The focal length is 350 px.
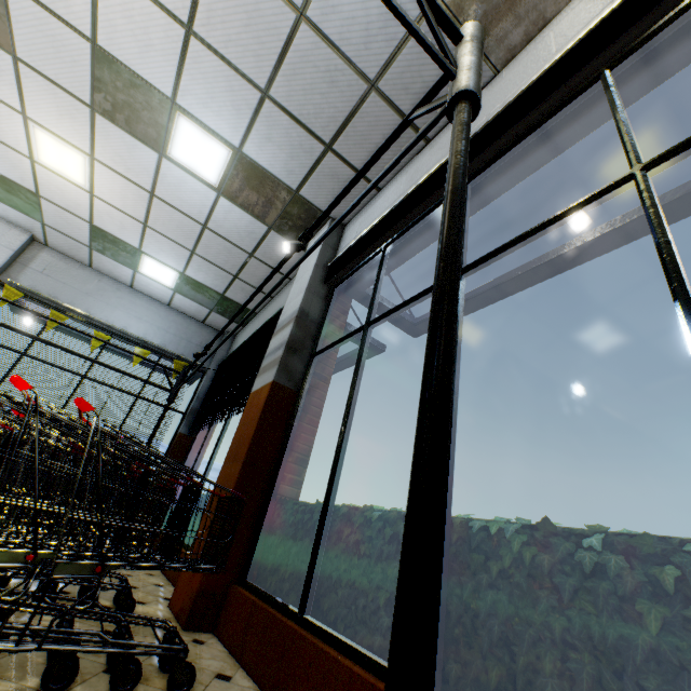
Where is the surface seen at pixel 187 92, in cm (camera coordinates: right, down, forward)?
(-189, -303, 413)

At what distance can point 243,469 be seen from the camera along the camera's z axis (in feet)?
11.1

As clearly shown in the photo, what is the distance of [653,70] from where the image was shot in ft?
7.34

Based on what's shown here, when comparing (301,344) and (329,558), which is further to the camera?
(301,344)

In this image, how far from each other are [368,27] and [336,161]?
4.57 ft

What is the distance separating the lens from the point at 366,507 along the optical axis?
2361mm

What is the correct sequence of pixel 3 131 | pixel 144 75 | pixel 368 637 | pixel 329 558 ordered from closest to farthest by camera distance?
pixel 368 637 → pixel 329 558 → pixel 144 75 → pixel 3 131

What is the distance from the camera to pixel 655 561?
113 cm

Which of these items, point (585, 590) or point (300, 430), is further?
point (300, 430)

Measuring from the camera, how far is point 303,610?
88.6 inches

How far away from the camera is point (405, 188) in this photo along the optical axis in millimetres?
3973

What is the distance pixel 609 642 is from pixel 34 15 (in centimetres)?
682

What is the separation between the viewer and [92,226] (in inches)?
262

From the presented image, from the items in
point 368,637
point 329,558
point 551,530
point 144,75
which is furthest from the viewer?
point 144,75

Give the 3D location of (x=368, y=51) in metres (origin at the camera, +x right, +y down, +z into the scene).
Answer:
(0.23, -2.91, 3.42)

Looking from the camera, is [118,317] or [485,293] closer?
[485,293]

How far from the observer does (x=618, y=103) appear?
2.04m

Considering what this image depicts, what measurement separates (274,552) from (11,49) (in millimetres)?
6473

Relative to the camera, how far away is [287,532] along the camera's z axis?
3.04m

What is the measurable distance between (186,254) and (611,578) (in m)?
7.36

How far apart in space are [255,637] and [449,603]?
1.54 metres

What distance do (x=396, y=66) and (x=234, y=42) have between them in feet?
5.61

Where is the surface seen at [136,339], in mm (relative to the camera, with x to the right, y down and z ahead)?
(-4866, -138, 8047)
